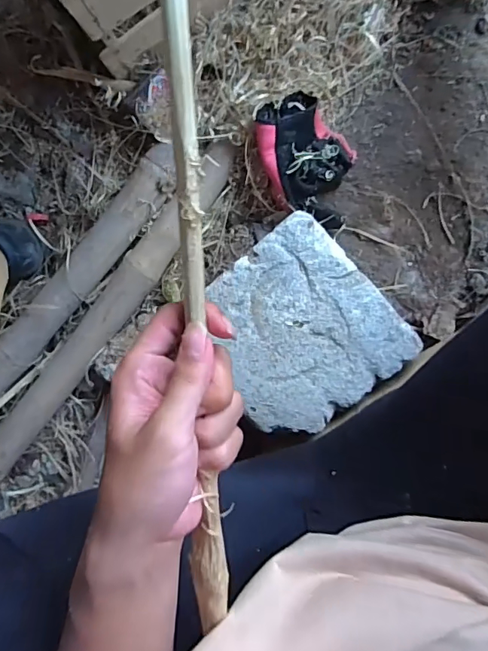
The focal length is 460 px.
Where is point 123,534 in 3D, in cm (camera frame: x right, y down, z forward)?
(-6.2, 10.4, 24.2)

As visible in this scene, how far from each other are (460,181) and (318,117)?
0.186m

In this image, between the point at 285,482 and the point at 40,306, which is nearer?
the point at 285,482

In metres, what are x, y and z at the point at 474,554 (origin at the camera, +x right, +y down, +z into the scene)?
(0.142, 0.141, 0.333)

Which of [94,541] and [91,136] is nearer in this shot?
[94,541]

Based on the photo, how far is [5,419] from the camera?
0.601 meters

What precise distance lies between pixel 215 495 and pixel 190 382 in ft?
0.260

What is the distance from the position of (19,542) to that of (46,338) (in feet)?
0.928

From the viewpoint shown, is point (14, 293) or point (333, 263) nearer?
point (333, 263)

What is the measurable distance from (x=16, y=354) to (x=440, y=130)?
0.594 m

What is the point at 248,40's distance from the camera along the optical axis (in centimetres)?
51.8

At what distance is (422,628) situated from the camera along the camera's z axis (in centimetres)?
30.8

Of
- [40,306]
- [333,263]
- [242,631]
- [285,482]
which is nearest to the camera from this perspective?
[242,631]

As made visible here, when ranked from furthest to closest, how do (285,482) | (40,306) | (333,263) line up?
(40,306)
(333,263)
(285,482)

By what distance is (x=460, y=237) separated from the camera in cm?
58.5

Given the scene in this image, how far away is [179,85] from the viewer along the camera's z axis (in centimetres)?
21.2

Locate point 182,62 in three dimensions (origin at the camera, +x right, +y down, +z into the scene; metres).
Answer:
(-0.030, -0.129, 0.210)

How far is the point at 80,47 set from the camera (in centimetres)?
54.8

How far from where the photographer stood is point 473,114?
565 millimetres

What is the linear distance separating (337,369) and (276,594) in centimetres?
24.4

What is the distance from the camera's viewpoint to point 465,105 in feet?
1.850

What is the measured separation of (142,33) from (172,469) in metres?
0.499

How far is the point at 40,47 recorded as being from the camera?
560 mm
